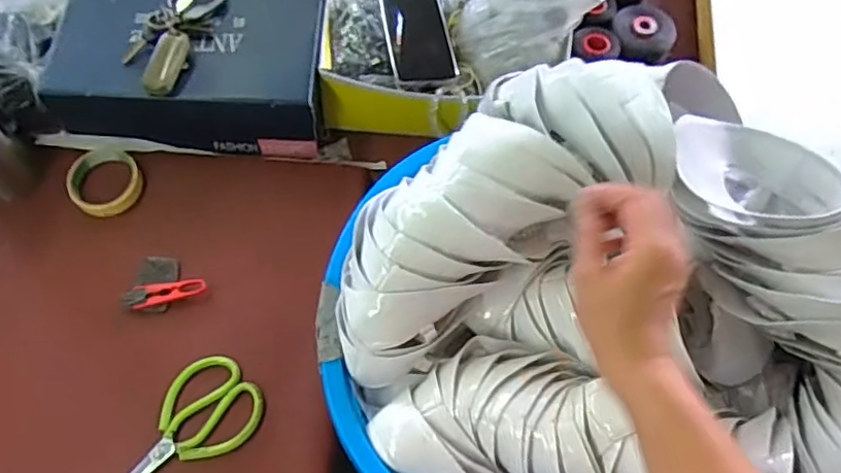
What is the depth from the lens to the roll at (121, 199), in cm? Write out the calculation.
Opposite edges: (65, 183), (144, 183)
Actual size across the view: about 10.1 cm
Size in pixels = 144 - 65 = 79 px
Focal length: about 630 px
Depth = focal length * actual size / size in pixels = 630 * 10.1 / 79 = 80.5 cm
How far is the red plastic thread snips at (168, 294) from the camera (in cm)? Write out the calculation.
Opposite edges: (129, 300), (208, 288)
Actual size across the view: about 9.1 cm
Size in pixels = sqrt((208 - 129)^2 + (300 - 288)^2) = 80 px
Depth = focal length * actual size / size in pixels = 630 * 9.1 / 80 = 71.7 cm
